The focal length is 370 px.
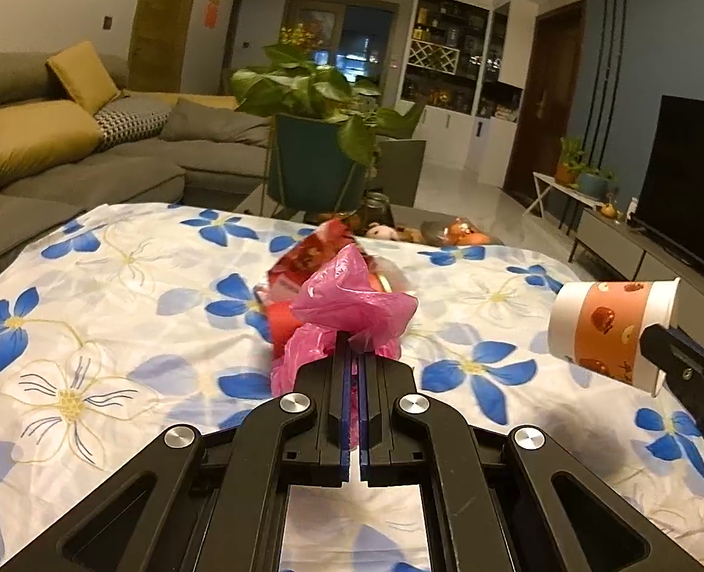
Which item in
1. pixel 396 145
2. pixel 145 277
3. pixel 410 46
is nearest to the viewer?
pixel 145 277

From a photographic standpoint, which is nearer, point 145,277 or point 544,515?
point 544,515

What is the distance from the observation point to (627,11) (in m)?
1.64

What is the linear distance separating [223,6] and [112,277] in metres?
4.30

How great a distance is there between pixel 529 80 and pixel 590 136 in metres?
1.58

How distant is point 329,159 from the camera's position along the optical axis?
1.786 ft

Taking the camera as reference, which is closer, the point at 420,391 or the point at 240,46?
the point at 420,391

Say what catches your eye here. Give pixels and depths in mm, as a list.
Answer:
- floral tablecloth (75, 340): 211 mm
- crumpled pink plastic bag (352, 307): 102 mm

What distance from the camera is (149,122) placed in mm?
1634

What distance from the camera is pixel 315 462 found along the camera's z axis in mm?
70

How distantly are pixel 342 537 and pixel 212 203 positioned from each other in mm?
1518

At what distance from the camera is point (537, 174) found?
286.4 centimetres

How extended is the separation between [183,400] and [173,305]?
102mm

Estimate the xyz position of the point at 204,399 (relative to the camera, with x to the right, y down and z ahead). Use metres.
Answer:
(-0.094, 0.075, 0.218)

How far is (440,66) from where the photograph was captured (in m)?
4.16

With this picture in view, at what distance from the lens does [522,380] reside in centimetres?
27.1

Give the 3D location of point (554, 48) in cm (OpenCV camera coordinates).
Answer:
(222.4, -250.4, 295.3)

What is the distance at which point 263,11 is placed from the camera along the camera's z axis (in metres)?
3.90
